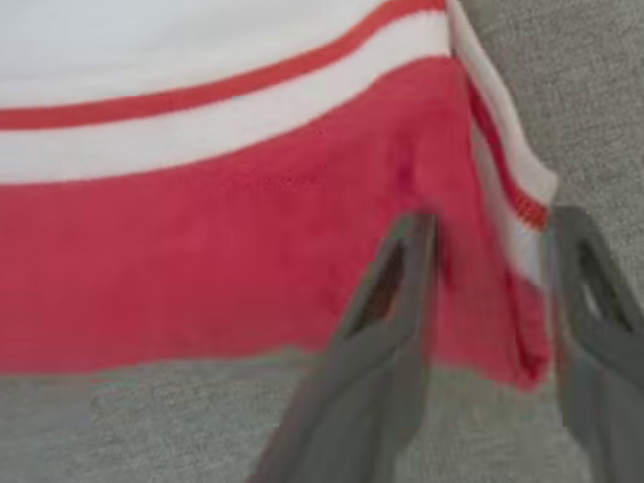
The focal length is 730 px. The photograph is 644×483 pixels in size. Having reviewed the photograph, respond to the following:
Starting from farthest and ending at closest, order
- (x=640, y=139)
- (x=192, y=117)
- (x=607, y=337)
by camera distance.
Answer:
(x=192, y=117) → (x=640, y=139) → (x=607, y=337)

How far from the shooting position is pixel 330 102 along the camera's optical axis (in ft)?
0.431

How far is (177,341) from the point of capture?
0.150 meters

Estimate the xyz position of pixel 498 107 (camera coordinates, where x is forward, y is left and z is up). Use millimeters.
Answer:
(124, -30, 24)

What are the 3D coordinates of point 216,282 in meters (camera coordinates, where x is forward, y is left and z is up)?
(0.145, 0.019, -0.007)

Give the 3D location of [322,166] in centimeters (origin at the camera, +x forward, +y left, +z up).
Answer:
(13.3, 0.0, 1.4)

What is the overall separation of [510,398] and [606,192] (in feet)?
0.140

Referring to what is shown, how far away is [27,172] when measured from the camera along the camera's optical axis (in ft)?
0.501

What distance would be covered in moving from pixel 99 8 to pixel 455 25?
65 millimetres

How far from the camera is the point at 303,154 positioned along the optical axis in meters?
0.134

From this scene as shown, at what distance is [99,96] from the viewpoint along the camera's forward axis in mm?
147

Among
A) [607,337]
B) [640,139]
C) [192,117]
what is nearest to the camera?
[607,337]

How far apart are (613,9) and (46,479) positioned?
14.4 centimetres

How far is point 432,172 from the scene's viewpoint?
121mm

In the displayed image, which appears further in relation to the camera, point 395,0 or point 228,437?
point 228,437

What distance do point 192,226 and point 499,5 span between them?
0.227 feet

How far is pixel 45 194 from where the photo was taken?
152 mm

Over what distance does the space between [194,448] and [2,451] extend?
40 mm

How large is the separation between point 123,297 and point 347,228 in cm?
4.6

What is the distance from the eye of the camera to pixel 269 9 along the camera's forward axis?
0.135 meters

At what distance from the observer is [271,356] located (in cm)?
14.6

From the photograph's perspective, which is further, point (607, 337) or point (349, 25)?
point (349, 25)

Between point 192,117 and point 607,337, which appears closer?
point 607,337
